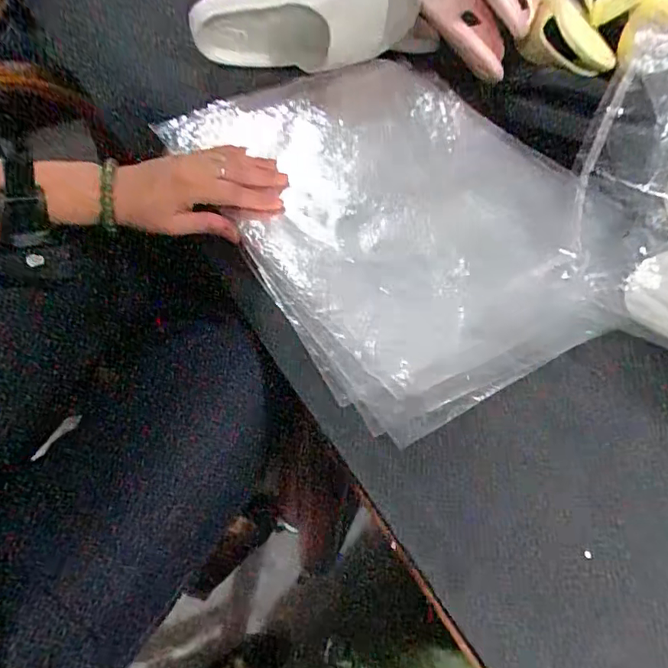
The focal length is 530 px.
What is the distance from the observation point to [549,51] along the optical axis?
0.662m

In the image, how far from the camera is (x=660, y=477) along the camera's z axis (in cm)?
37.8

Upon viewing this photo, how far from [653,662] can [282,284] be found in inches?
16.23

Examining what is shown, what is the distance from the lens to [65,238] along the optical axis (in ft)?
1.528

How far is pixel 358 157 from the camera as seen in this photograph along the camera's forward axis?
552 mm

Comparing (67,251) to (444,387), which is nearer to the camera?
(444,387)

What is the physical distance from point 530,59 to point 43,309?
2.067ft

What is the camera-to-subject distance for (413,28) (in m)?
0.681

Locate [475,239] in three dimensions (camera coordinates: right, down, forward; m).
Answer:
(0.125, -0.083, 0.467)

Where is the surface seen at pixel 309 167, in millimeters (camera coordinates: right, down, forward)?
(-25, -172, 547)

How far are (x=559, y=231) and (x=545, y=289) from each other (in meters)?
0.058

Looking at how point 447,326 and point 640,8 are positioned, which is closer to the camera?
point 447,326

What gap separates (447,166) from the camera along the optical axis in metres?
0.545

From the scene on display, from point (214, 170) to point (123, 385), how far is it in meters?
0.223

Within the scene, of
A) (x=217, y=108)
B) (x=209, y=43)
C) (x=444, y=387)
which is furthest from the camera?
(x=209, y=43)

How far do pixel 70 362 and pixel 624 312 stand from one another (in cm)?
47.4

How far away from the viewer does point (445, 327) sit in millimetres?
403

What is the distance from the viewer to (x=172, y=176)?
1.575 ft

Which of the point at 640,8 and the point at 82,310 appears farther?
the point at 640,8

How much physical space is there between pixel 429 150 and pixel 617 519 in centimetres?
38.8

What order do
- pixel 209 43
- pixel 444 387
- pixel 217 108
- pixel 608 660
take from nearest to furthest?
pixel 444 387 → pixel 608 660 → pixel 217 108 → pixel 209 43

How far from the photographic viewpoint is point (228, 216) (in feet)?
1.612

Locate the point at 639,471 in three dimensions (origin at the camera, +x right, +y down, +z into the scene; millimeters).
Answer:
(221, 99, 383)
